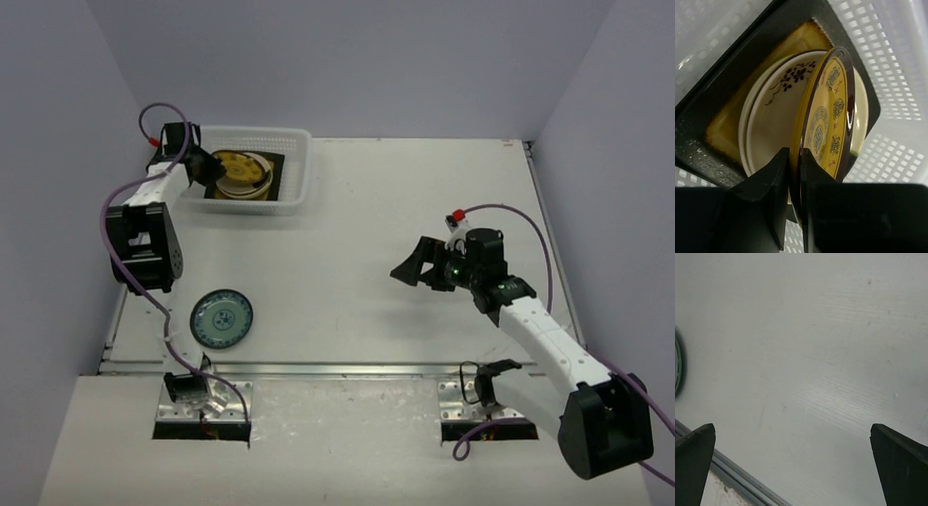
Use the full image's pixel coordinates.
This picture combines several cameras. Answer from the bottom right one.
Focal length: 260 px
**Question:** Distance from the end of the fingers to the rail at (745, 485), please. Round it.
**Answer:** Around 0.26 m

